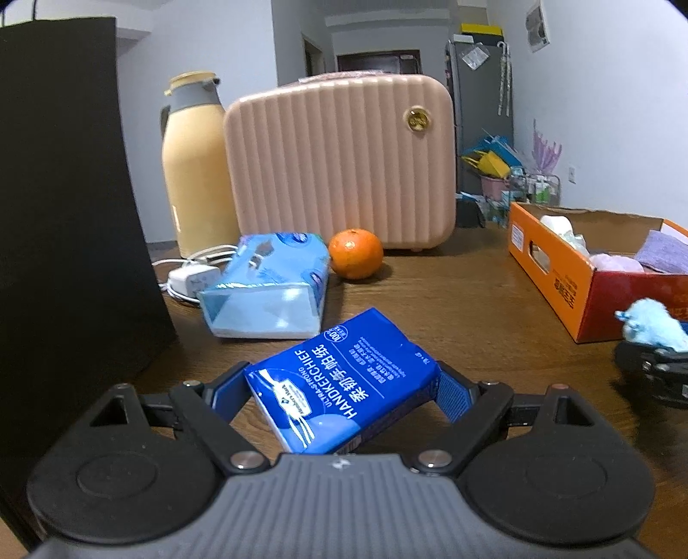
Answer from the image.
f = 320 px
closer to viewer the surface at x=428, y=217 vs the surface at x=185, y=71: the surface at x=428, y=217
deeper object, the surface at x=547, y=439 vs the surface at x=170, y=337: the surface at x=170, y=337
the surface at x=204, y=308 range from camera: 26.8 cm
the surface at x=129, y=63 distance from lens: 221.5 cm
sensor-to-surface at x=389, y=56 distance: 368.5 cm
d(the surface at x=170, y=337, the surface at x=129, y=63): 374.8 cm
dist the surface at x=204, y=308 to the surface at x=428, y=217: 28.7 cm
